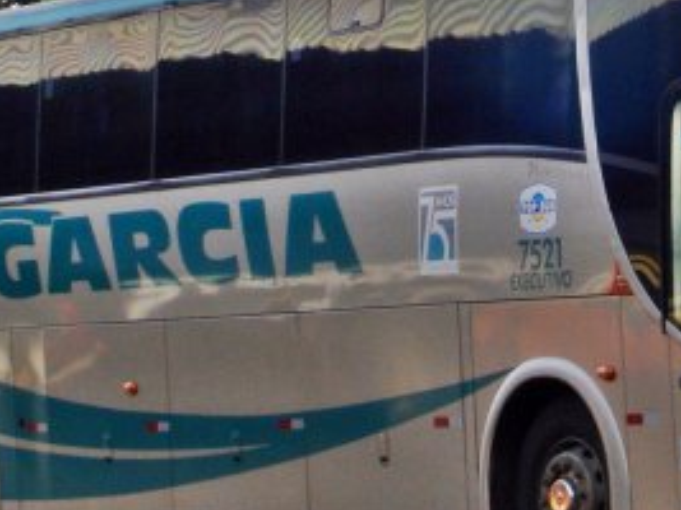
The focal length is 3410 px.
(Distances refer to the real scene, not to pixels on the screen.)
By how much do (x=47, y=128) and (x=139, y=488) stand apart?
268 cm

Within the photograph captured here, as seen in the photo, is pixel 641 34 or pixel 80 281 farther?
pixel 80 281

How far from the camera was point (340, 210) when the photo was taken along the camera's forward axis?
66.1 ft

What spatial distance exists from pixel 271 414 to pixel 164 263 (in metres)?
1.48

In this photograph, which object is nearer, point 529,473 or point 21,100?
point 529,473

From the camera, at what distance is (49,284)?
23275 millimetres

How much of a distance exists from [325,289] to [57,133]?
3.62 meters

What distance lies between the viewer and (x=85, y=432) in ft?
75.6

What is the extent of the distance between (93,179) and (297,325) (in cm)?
262

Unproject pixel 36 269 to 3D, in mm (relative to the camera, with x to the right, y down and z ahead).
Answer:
(-2069, 93, 23417)

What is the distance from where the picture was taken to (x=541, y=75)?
60.2 feet

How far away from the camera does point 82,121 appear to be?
23014mm

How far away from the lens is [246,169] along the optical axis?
2111 centimetres

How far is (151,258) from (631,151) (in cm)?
531

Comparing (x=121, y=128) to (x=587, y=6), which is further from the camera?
(x=121, y=128)

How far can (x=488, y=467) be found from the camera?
18.8 metres

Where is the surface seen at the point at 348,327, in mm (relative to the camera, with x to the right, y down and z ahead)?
(46, 430, 20229)

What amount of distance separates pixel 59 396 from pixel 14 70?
2.40 meters

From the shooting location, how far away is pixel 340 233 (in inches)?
794

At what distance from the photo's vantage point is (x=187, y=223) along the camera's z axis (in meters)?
21.7

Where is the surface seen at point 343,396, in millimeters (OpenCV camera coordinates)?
(16, 841, 20357)
